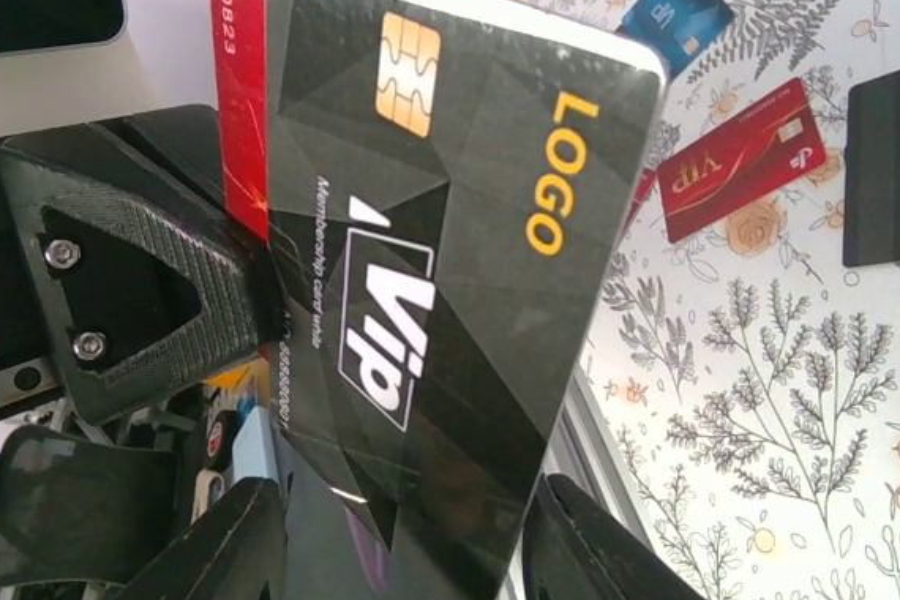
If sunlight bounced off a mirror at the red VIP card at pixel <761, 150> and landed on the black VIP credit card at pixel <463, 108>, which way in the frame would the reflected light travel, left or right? left
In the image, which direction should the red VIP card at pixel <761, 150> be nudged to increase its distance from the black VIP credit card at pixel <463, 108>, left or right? right
